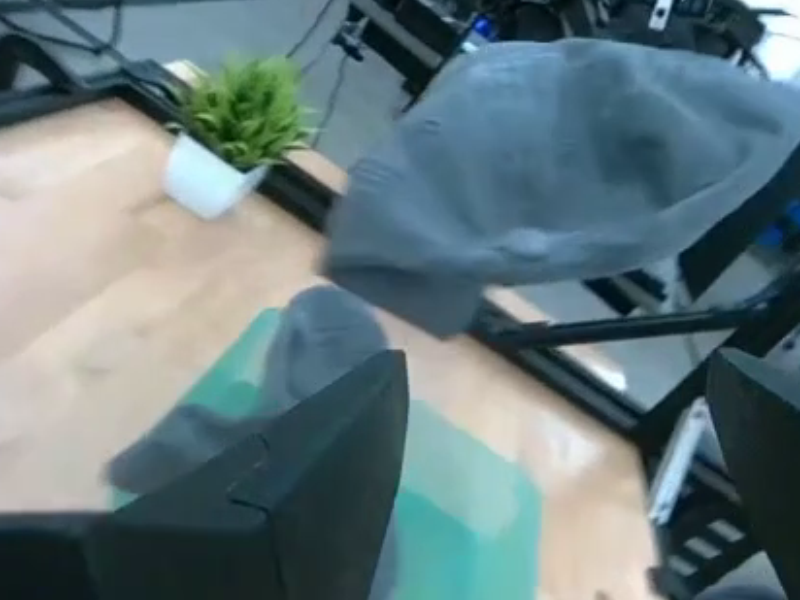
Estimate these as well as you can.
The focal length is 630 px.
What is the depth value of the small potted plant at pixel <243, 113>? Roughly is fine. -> The camera is 54 cm from the small potted plant at pixel <243, 113>.
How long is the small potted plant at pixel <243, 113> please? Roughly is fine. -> Probably 16 cm.
